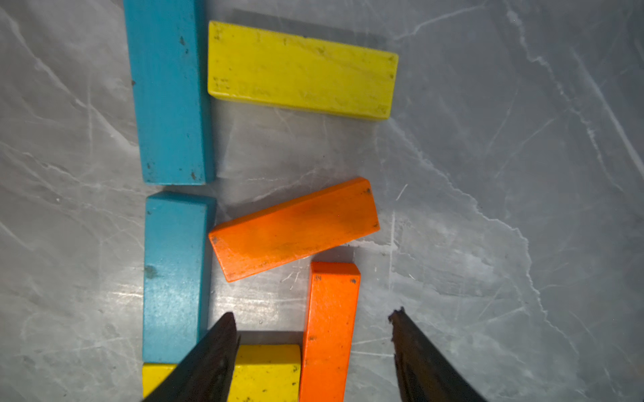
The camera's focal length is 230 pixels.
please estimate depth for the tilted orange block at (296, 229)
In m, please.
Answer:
Somewhere near 0.124 meters.
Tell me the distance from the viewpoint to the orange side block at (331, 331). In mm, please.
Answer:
It's roughly 139 millimeters from the lens.
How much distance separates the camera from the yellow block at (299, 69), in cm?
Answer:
Estimated at 10.8 centimeters.
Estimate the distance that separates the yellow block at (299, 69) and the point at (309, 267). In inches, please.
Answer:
Roughly 4.2 inches in a straight line.
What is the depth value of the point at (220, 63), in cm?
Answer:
Close to 10.4 centimeters.
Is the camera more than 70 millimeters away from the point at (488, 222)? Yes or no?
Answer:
Yes.
